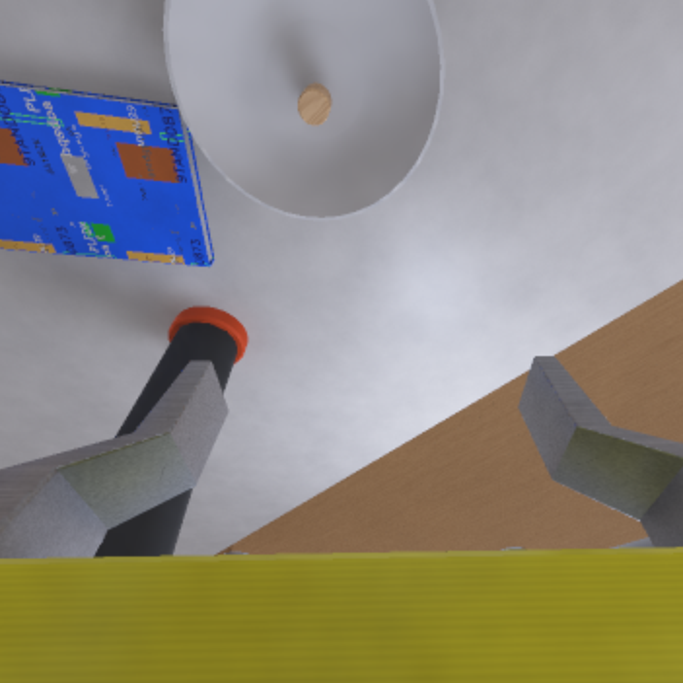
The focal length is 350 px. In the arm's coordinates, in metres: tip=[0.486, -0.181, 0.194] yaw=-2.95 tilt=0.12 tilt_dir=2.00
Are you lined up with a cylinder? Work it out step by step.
Cylinder: at (314, 104)
Going straight down, the gripper lands at: (360, 134)
Error right in the image ~ -0.033 m
Error up in the image ~ 0.027 m
Image right, in the arm's axes = (cos(yaw), sin(yaw)) = (cos(-2.95), sin(-2.95)) = (-0.982, -0.190)
Image up, in the arm's axes = (-sin(yaw), cos(yaw)) = (0.190, -0.982)
Move = error right * image right + error up * image up = -0.033 * (-0.982, -0.190) + 0.027 * (0.190, -0.982) = (0.038, -0.020) m
Goal = tip + move = (0.486, -0.181) + (0.038, -0.020) = (0.524, -0.201) m
Length of the move = sqrt(0.038**2 + (-0.020)**2) = 0.043 m
Lined up (within 0.02 m)? 0.043 >= 0.02, so no
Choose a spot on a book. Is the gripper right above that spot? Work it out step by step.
Book: at (59, 166)
Going straight down, the gripper lands at: (360, 134)
Error right in the image ~ -0.256 m
Error up in the image ~ -0.019 m
Image right, in the arm's axes = (cos(yaw), sin(yaw)) = (cos(-2.95), sin(-2.95)) = (-0.982, -0.190)
Image up, in the arm's axes = (-sin(yaw), cos(yaw)) = (0.190, -0.982)
Move = error right * image right + error up * image up = -0.256 * (-0.982, -0.190) + (-0.019) * (0.190, -0.982) = (0.248, 0.067) m
Goal = tip + move = (0.486, -0.181) + (0.248, 0.067) = (0.734, -0.114) m
Length of the move = sqrt(0.248**2 + 0.067**2) = 0.257 m
Lined up (within 0.02 m)? 0.257 >= 0.02, so no
